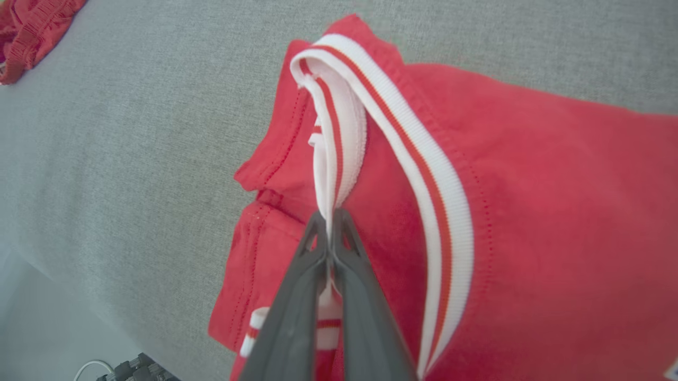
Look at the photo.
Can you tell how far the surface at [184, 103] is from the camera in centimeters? 19.0 centimeters
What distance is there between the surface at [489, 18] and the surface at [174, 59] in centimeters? 22.3 centimeters
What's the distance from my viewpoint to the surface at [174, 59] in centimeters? 20.2 centimeters
